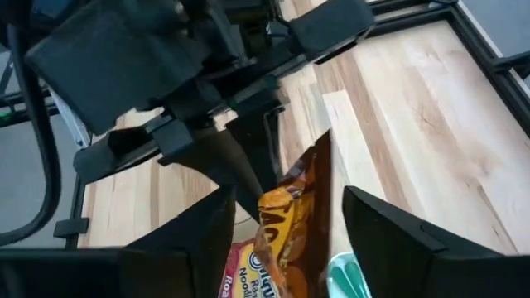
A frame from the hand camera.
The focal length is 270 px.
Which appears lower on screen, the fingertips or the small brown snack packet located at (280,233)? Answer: In the photo, the small brown snack packet located at (280,233) appears lower than the fingertips.
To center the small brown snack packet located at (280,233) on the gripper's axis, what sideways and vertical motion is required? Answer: To line the gripper up with the small brown snack packet located at (280,233) in its own frame, it should move 0.1 inches to the left and 1.3 inches down.
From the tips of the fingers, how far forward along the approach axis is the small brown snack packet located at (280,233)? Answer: The small brown snack packet located at (280,233) is 0.8 inches ahead.
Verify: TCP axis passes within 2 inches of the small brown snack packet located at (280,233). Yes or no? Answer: yes
